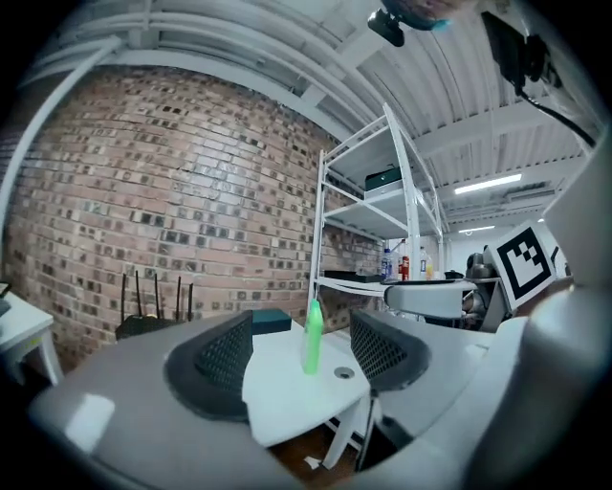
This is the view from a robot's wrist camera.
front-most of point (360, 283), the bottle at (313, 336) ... the bottle at (313, 336)
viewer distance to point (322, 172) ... 101 centimeters
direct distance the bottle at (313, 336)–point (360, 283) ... 37 centimeters
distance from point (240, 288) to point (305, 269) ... 41 centimeters
